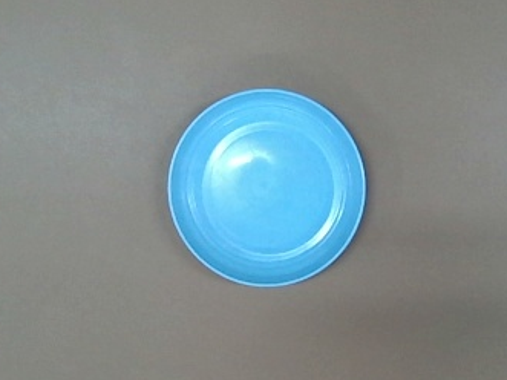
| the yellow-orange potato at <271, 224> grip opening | Not visible. |
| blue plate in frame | True. |
